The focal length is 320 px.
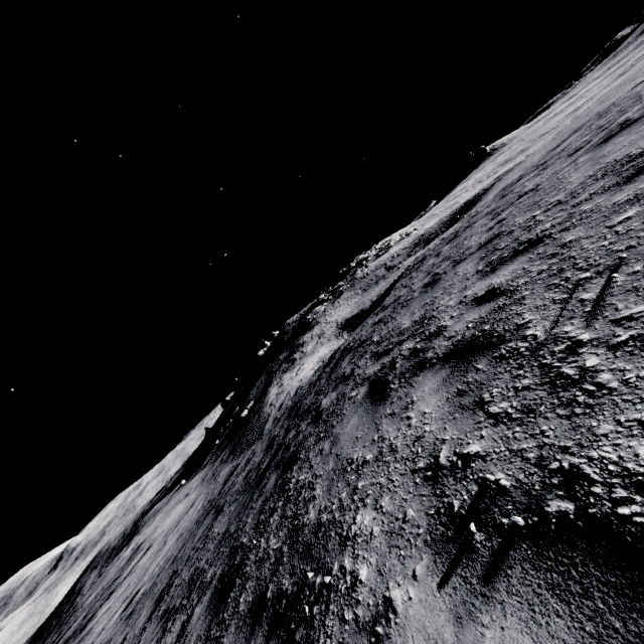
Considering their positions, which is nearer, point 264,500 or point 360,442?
point 360,442

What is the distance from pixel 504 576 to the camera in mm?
1369

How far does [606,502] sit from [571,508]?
0.44 ft

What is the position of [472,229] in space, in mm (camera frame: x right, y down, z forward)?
(4413, -2701, 9445)

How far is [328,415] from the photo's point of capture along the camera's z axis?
6.00 meters

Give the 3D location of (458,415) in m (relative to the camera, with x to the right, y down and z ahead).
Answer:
(1.09, 0.74, 2.57)

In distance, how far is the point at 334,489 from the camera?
330cm

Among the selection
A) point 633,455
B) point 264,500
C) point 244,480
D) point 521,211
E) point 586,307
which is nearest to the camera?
point 633,455

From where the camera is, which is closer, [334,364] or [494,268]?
[494,268]

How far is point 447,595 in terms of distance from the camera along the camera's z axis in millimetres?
1500

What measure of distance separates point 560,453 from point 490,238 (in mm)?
5958

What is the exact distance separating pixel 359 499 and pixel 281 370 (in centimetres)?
2598

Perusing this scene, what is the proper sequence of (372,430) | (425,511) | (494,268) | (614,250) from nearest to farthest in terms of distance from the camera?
(425,511) → (614,250) → (372,430) → (494,268)

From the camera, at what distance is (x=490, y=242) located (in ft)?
20.9

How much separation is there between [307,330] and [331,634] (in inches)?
1353

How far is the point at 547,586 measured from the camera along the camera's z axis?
1.22 m

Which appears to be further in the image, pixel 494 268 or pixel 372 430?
pixel 494 268

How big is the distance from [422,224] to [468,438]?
138 ft

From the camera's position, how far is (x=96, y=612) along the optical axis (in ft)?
39.1

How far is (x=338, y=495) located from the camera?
311cm

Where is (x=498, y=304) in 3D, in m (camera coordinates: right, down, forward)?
(2.01, -0.20, 3.67)

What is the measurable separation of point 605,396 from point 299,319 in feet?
144

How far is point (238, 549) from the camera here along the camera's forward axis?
4.63 m
